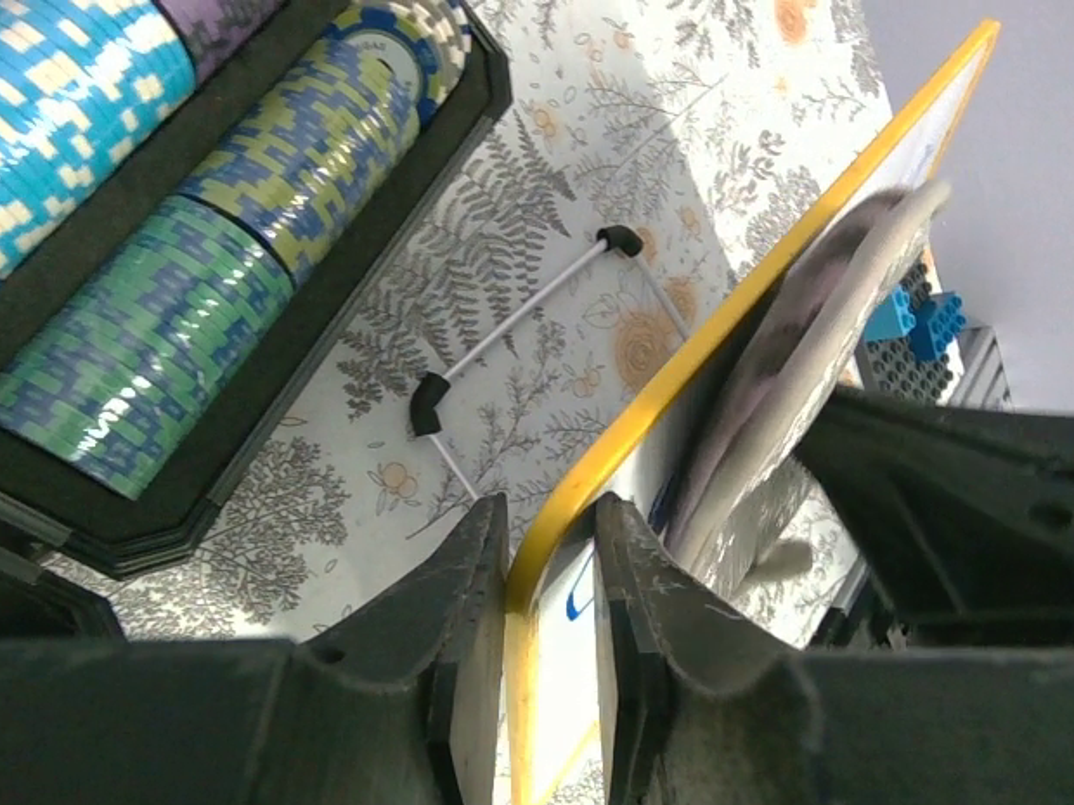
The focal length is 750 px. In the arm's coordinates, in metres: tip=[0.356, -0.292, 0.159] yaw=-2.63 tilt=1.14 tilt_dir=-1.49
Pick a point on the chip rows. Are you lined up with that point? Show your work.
Chip rows: at (141, 338)
Where the gripper would land if lowered straight down: (278, 506)
Gap right in the picture ~ -0.059 m
Gap up in the picture ~ 0.040 m
Picture right, in the arm's axes = (cos(yaw), sin(yaw)) = (cos(-2.63), sin(-2.63)) = (-0.872, -0.490)
Picture up, in the arm's axes = (-sin(yaw), cos(yaw)) = (0.490, -0.872)
Move = gap right * picture right + gap up * picture up = -0.059 * (-0.872, -0.490) + 0.040 * (0.490, -0.872) = (0.071, -0.006) m
New position = tip + move = (0.356, -0.292) + (0.071, -0.006) = (0.427, -0.298) m
Distance to move = sqrt(0.071**2 + (-0.006)**2) = 0.071 m
Lined up (within 0.02 m)? 0.071 >= 0.02, so no
